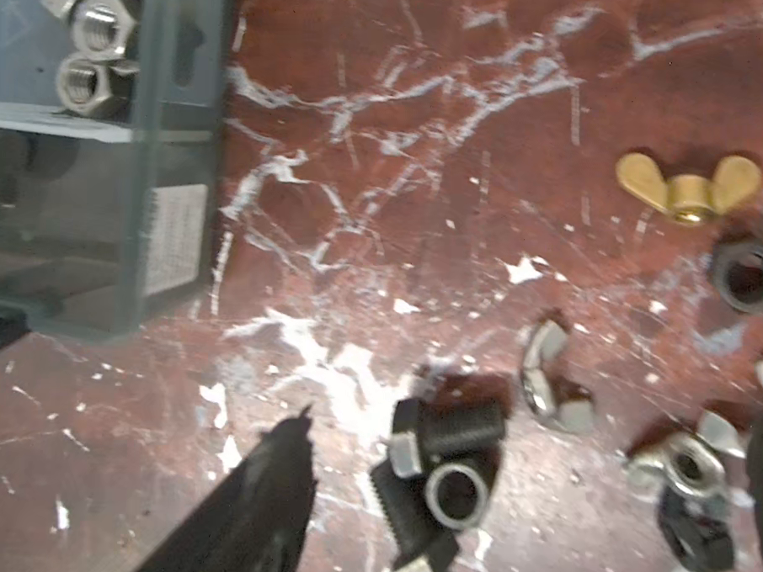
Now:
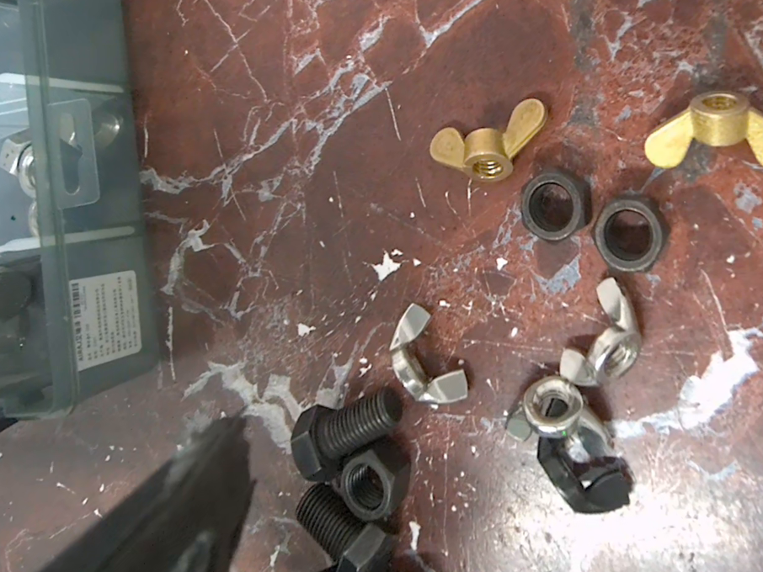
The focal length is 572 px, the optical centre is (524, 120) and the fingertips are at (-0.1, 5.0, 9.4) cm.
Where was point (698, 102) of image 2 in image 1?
out of view
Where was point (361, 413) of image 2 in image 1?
[471, 418]
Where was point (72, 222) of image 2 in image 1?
[168, 118]
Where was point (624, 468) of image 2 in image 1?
[728, 533]
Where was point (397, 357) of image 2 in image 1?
[534, 377]
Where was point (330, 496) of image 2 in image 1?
[413, 494]
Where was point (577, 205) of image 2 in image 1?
out of view
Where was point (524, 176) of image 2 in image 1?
[711, 231]
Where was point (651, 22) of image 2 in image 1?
out of view
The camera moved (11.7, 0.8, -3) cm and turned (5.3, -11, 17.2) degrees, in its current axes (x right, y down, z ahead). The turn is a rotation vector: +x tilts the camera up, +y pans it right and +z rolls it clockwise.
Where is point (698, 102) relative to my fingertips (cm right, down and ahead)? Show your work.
In image 1: out of view, so can't triangulate
Depth ≈ 18.8 cm
Right of the camera = (x - centre x) · depth / focal length = (698 - 524) · 18.8 / 572 = 5.7 cm
Down from the camera = (y - centre y) · depth / focal length = (102 - 120) · 18.8 / 572 = -0.6 cm
Offset = (right, down, depth) - fingertips = (5.7, -0.6, 18.8) - (-0.1, 5.0, 9.4) = (5.8, -5.6, 9.4) cm
Between the fingers? no
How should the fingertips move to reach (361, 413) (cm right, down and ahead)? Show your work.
In image 1: (471, 418)
Lens distortion: small
With the camera's turn undone = (471, 418) rotated by (-5.3, 11, -17.2) degrees = (685, 479)
Parallax in x = 685 - 361 = 324 px
Pixels from centre = 685 - 524 = 161 px
Depth = (focal length · move right - pixels from centre · move ahead) / parallax = (572 · 11.7 - 161 · (-3)) / 324 = (6692.4 - (-483)) / 324 = 7175.4 / 324 = 22.1 cm
Right of the camera ≈ -6.3 cm
Down from the camera ≈ 10.6 cm
Offset = (right, down, depth) - fingertips = (-6.3, 10.6, 22.1) - (-0.1, 5.0, 9.4) = (-6.2, 5.6, 12.7) cm
Between the fingers? no
